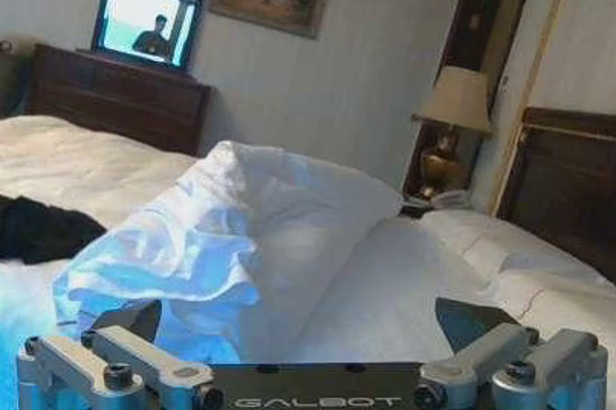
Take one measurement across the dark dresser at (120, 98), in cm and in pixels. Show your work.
True span ≈ 114.0 cm
Edge pixels: (32, 77), (203, 119)
Apparent span = √((203 - 32)² + (119 - 77)²) = 176 px
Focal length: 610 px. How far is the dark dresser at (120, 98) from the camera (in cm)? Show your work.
Distance = focal length · true span / apparent span = 610 · 114.0 / 176 = 395.1 cm
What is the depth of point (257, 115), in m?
4.465
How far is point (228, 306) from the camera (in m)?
0.820
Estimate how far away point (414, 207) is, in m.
2.815
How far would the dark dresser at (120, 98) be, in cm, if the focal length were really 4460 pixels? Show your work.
Distance = focal length · true span / apparent span = 4460 · 114.0 / 176 = 2888.9 cm
